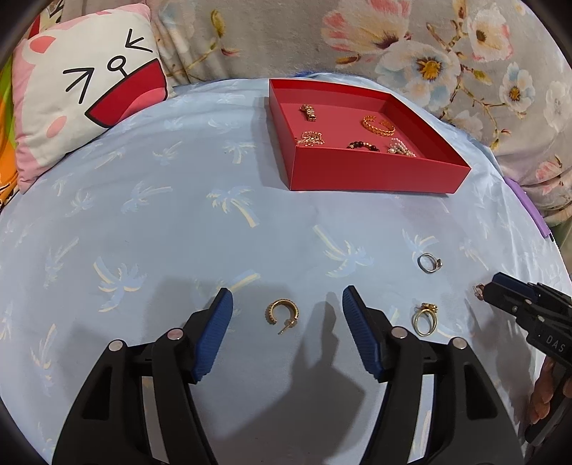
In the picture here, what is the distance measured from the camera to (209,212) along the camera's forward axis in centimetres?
17.0

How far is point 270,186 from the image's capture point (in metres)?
0.202

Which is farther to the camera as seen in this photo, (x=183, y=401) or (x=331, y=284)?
(x=331, y=284)

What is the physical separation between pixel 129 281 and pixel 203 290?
0.182 ft

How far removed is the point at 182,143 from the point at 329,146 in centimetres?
19.0

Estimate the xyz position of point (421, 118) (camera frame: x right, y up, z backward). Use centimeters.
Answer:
(22.3, 18.8, -27.7)

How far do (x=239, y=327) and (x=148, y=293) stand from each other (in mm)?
63

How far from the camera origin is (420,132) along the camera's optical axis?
28.7 cm

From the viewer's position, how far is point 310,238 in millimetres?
167

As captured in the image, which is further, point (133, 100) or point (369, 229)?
point (133, 100)

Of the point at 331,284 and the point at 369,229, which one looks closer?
the point at 331,284

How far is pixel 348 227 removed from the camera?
0.180 metres

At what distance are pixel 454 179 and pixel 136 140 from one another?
17.21 inches

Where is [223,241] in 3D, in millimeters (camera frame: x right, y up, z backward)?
(-45, -7, -153)

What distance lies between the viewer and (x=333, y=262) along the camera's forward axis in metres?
0.155

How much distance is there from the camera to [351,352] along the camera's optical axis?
11.2 cm

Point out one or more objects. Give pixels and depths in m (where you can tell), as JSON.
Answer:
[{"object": "beaded bracelet", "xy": [362, 144]}, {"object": "gold hoop earring", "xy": [281, 313]}, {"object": "small earring", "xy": [478, 287]}, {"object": "red tray", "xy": [375, 175], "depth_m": 0.200}]

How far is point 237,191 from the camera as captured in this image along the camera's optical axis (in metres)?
0.191
